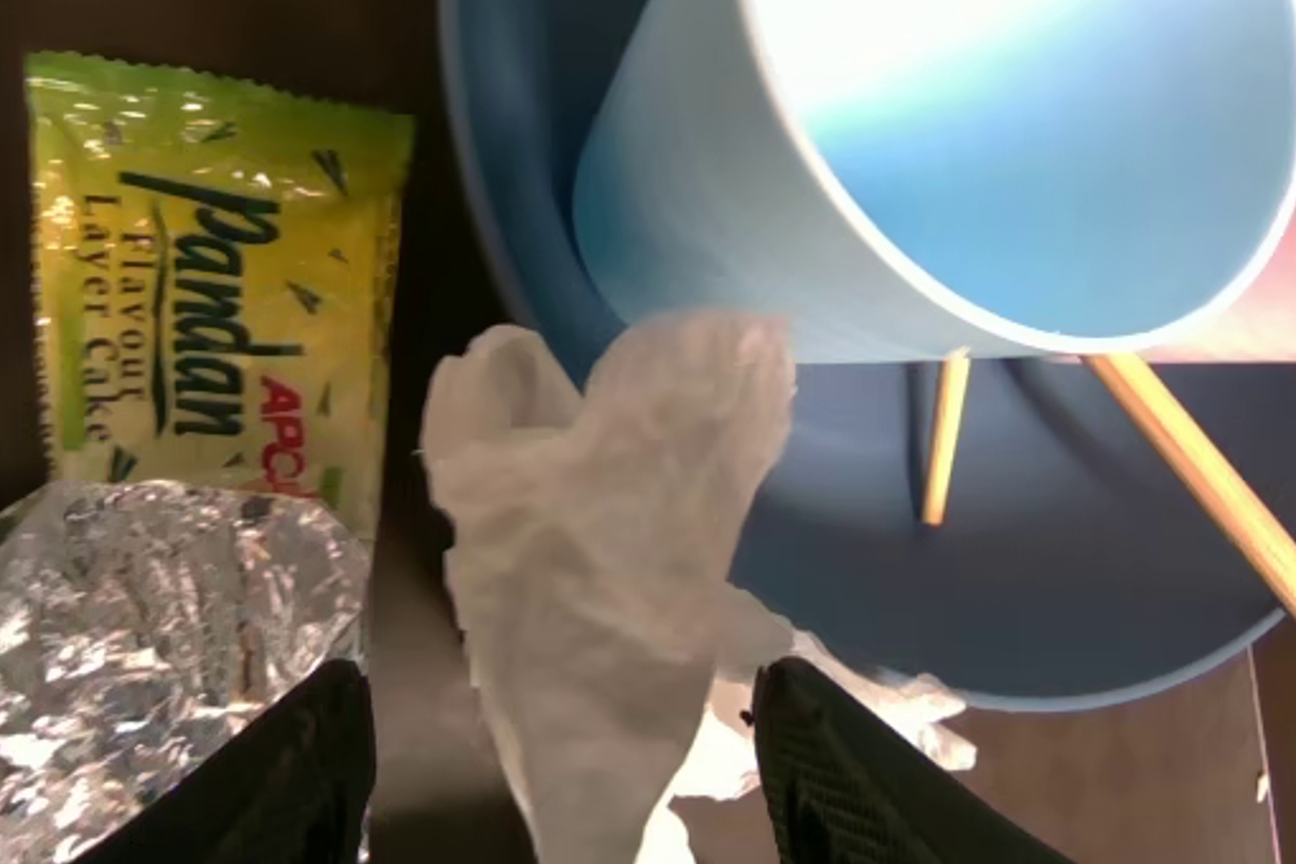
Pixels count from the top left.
<question>If the arm picks up objects in order from the right of the image to the left, which does it grab first, the cup or the yellow-green packet seen at (x=214, y=181)?</question>
<answer>The cup</answer>
<question>Between the cup and the yellow-green packet seen at (x=214, y=181), which has the larger pixel column number, counting from the image's left edge: the cup or the yellow-green packet seen at (x=214, y=181)?</question>
<answer>The cup</answer>
<question>The plate seen at (x=1078, y=595) would linger in the frame longest under a pan in which direction, right or left?</question>
<answer>Right</answer>
